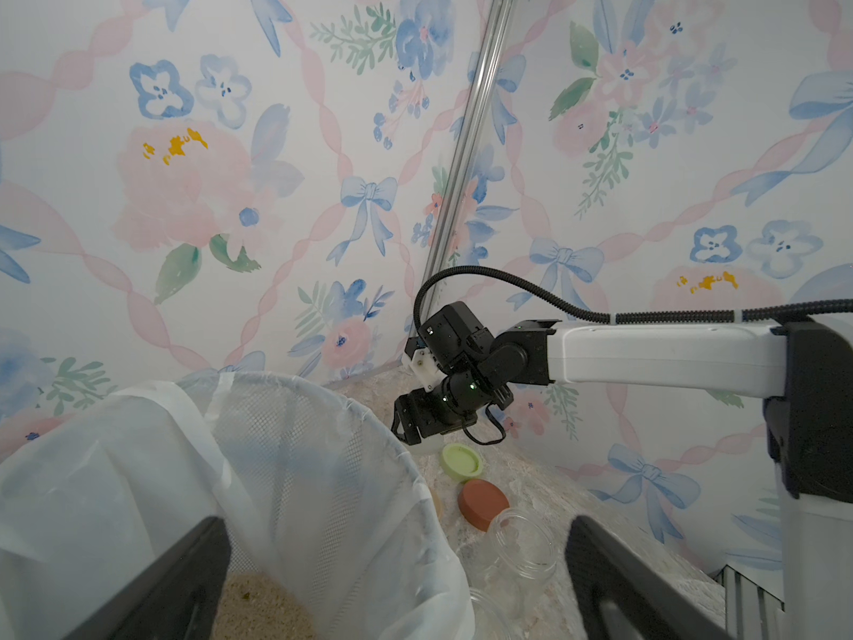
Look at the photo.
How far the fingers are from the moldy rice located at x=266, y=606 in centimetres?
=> 37.0
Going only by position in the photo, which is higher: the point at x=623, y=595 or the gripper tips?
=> the gripper tips
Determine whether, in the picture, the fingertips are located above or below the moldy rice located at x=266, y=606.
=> above
